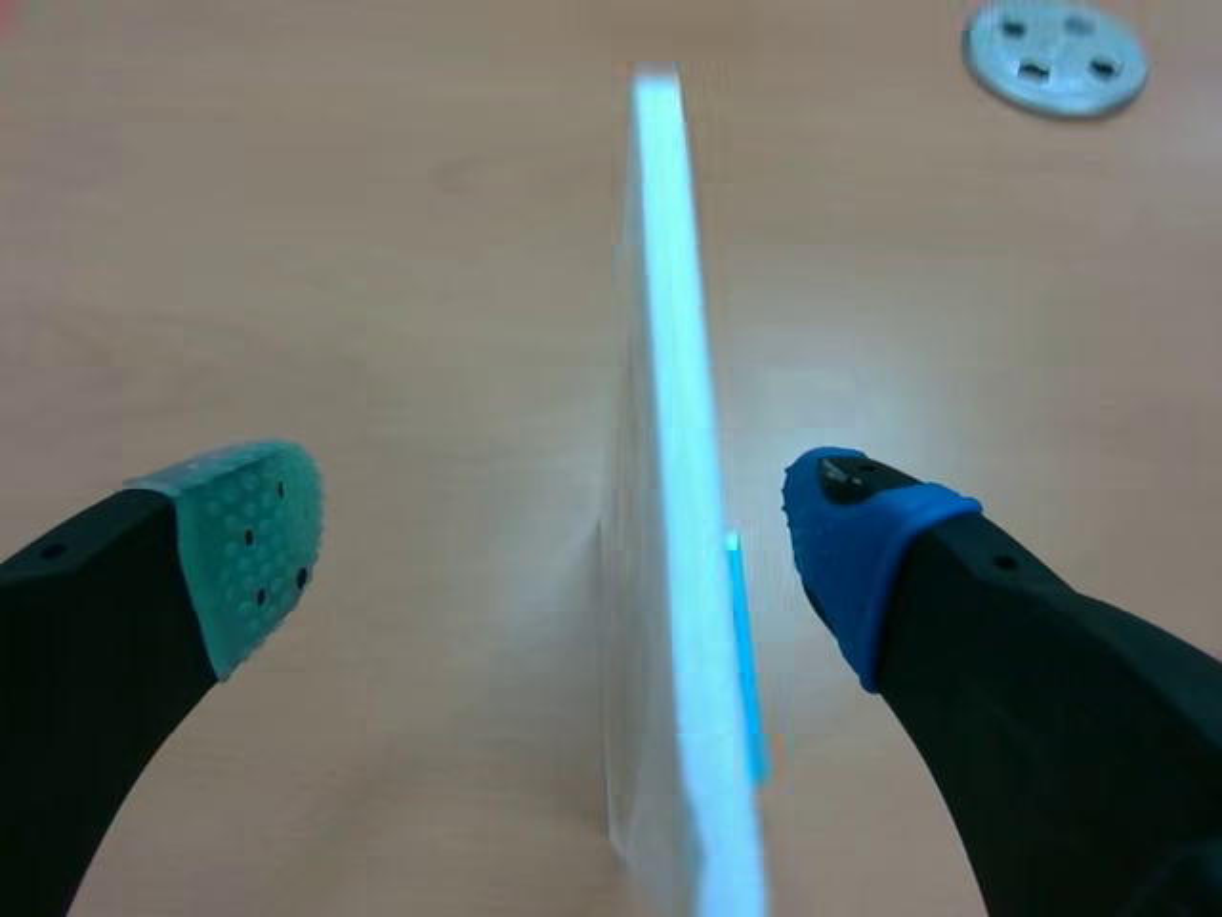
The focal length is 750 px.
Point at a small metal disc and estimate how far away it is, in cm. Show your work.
Location: (1054, 52)
Endpoints: (965, 60), (1146, 60)
Size in pixels = 1146 - 965 = 181 px
Physical size: about 8.7 cm
Depth = focal length * physical size / size in pixels = 750 * 8.7 / 181 = 36.0 cm
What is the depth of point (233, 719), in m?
0.204
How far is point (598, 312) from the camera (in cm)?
27.2
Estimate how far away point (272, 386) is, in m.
0.251
